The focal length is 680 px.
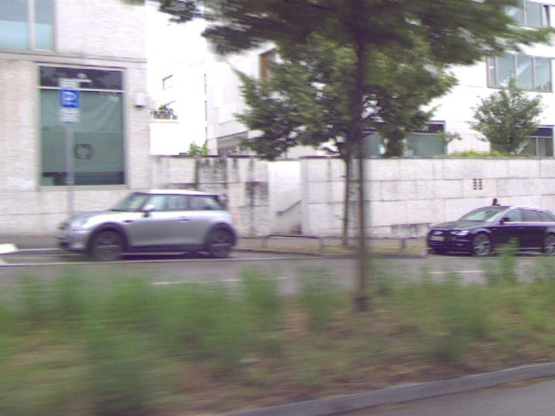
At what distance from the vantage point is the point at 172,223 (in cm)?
1442

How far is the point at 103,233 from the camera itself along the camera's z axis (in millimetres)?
13792

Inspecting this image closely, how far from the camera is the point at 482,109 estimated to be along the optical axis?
3023cm

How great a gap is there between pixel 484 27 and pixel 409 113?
508 inches

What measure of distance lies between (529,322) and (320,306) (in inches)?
88.4

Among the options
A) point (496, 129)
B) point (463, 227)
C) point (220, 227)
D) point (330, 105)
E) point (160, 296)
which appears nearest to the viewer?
point (160, 296)

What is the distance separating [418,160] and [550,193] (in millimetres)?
7995

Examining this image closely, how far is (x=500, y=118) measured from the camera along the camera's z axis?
98.7 ft

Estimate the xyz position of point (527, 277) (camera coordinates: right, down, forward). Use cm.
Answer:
(339, 90, 914)

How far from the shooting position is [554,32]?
284 inches

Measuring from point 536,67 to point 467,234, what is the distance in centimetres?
2379

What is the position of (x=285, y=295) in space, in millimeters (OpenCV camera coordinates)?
(88, 945, 7702)

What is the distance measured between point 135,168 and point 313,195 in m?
6.67

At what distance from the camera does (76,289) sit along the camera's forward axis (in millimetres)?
5561

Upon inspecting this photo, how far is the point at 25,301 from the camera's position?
596 cm

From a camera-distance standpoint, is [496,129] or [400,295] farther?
[496,129]

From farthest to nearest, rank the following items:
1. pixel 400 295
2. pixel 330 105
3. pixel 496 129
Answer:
pixel 496 129 > pixel 330 105 > pixel 400 295

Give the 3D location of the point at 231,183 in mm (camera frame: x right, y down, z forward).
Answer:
(-1530, -809, 23187)

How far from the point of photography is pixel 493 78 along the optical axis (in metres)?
35.8

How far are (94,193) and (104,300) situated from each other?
15.5 m

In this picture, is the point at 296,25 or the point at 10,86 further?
the point at 10,86

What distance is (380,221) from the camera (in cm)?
2634

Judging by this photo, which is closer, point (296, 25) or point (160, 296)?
point (160, 296)
